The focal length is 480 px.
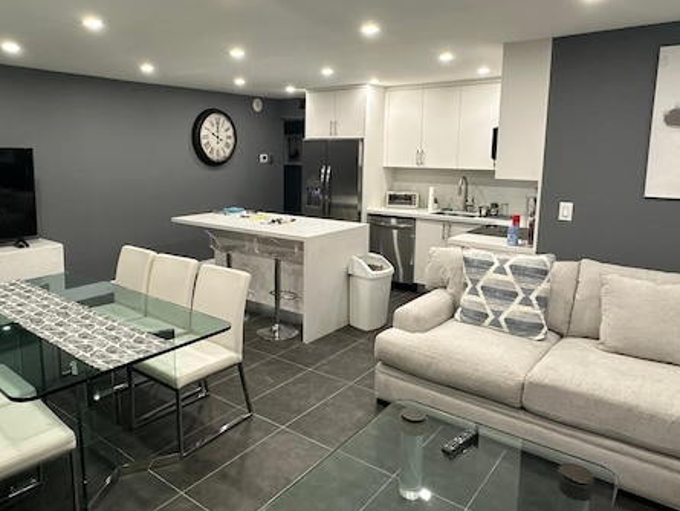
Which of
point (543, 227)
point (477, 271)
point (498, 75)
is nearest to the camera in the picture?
point (477, 271)

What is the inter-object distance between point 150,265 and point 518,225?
314 centimetres

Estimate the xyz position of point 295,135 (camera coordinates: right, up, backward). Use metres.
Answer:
(-0.70, 1.86, -7.22)

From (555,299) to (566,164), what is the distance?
109 cm

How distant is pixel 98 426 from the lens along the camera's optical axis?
9.31ft

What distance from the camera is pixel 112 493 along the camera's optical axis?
2274 mm

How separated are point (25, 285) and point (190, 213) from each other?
10.2 ft

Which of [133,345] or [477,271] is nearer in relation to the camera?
[133,345]

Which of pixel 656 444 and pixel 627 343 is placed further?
pixel 627 343

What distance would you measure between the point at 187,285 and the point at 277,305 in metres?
1.40

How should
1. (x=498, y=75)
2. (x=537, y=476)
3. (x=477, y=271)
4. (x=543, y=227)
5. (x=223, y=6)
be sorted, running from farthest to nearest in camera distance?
1. (x=498, y=75)
2. (x=543, y=227)
3. (x=477, y=271)
4. (x=223, y=6)
5. (x=537, y=476)

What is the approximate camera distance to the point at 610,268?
3116 mm

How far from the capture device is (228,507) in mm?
2252

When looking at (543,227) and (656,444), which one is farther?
(543,227)

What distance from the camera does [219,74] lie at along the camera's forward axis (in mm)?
4790

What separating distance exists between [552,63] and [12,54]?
4316 millimetres

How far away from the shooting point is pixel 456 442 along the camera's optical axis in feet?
7.39

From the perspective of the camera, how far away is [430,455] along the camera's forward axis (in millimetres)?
2177

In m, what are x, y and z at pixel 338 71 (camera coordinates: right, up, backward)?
(-0.03, 1.88, -4.75)

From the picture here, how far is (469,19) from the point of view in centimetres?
297

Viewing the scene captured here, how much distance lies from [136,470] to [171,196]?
13.0 feet

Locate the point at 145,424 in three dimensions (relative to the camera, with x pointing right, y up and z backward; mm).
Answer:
(-1170, -1004, -2852)

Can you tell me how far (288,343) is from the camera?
162 inches
